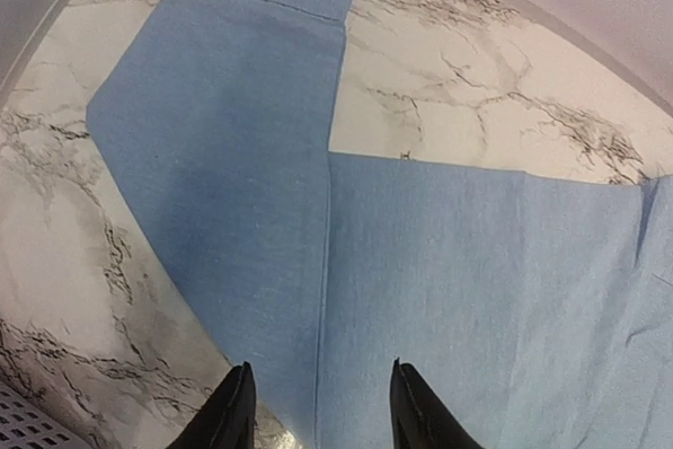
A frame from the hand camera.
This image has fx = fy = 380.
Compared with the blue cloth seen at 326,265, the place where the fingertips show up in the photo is lower.
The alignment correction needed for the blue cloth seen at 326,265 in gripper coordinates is 0.1 inches right and 1.0 inches down.
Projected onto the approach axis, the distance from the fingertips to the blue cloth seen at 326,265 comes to 3.5 inches.
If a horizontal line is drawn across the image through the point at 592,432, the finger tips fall above it.
